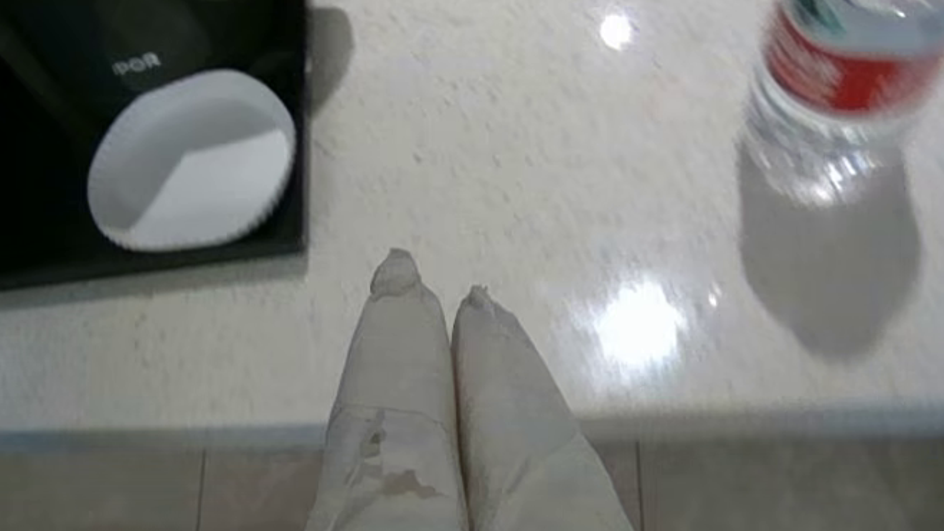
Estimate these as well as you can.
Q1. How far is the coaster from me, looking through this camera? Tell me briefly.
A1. 44.9 centimetres, roughly.

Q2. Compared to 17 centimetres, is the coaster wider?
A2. no

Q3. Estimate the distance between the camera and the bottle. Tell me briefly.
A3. Somewhere near 28.6 centimetres.

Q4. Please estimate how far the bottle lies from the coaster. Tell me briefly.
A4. 29.0 centimetres

